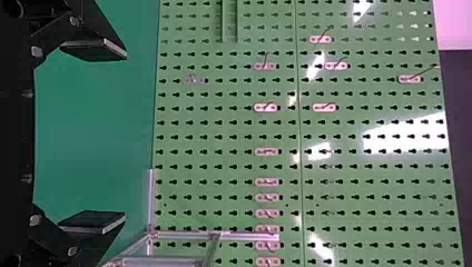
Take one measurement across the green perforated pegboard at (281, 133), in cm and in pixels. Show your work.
Actual span ≈ 96.3 cm
Endpoints: (156, 133), (446, 133)
Span in pixels = 446 - 156 = 290 px
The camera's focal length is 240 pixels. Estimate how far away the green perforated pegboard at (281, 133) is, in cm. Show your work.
Depth = focal length · actual span / span in pixels = 240 · 96.3 / 290 = 79.7 cm
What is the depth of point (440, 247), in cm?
74.9
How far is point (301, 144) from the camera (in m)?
0.789
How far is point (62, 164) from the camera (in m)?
0.398
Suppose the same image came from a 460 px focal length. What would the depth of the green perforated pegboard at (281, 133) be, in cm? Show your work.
Depth = focal length · actual span / span in pixels = 460 · 96.3 / 290 = 152.8 cm
